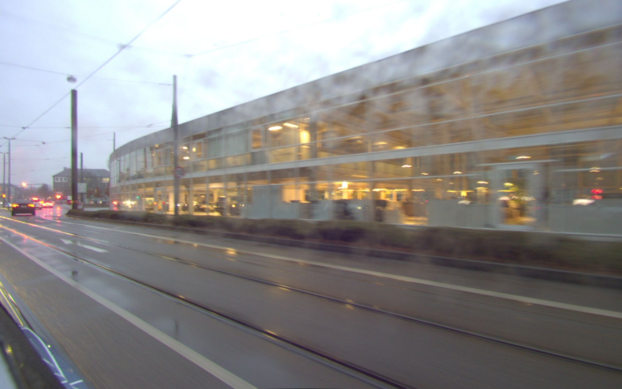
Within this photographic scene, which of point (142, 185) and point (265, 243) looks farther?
point (142, 185)

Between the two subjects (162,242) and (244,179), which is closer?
(162,242)

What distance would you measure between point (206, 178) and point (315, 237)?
14427mm

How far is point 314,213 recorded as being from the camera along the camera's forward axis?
657 inches

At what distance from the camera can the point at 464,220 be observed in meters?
12.4

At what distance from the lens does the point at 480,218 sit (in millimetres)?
11171

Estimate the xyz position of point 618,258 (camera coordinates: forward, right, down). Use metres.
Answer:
(5.78, 5.58, 1.14)

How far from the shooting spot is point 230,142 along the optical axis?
21189 millimetres

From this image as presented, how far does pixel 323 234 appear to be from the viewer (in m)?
9.83

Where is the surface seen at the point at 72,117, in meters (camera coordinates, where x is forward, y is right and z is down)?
(33.59, -24.28, -7.68)

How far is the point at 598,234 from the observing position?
9362mm

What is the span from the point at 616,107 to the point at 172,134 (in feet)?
95.9

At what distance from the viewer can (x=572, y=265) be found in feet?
19.5

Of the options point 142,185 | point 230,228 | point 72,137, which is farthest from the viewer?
point 72,137

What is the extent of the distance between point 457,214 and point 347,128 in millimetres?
9828

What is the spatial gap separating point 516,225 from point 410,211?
14.3 metres

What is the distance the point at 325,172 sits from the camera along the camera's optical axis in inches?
731

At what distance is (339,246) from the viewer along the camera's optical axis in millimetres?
9171

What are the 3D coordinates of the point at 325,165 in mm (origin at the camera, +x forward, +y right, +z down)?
(15645, 940, -1315)

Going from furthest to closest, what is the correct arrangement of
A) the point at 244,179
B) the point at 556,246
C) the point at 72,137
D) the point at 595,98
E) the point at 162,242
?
the point at 72,137 → the point at 244,179 → the point at 162,242 → the point at 595,98 → the point at 556,246

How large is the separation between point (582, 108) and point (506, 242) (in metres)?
17.8

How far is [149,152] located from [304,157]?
740 inches

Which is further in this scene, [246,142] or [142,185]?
[142,185]
